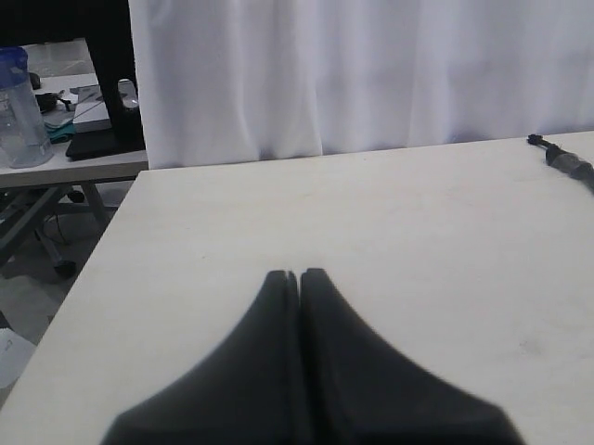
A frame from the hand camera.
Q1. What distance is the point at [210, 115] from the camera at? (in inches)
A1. 26.0 inches

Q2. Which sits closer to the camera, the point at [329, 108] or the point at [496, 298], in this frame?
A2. The point at [496, 298]

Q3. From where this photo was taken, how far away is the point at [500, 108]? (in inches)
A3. 26.7 inches

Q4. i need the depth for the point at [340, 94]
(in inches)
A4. 25.7 inches

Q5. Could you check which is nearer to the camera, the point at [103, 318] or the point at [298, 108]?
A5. The point at [103, 318]

